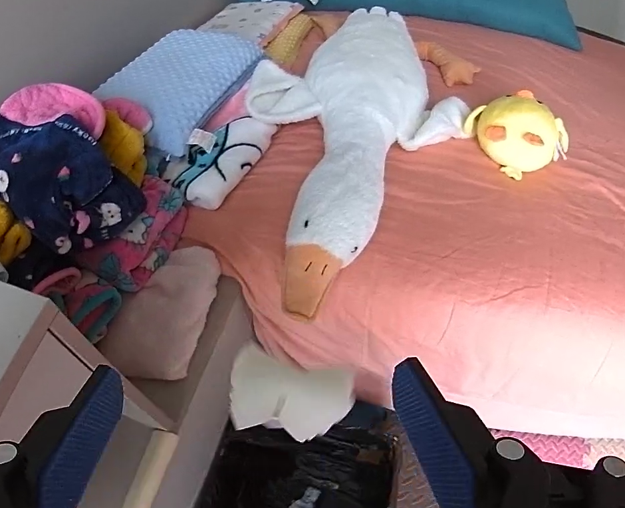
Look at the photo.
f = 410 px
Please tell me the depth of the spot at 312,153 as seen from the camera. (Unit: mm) roughly 808 mm
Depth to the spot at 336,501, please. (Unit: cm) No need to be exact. roughly 76 cm
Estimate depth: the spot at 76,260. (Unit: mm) roughly 543 mm
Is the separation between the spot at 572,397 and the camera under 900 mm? yes
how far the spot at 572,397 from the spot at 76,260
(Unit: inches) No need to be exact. roughly 37 in
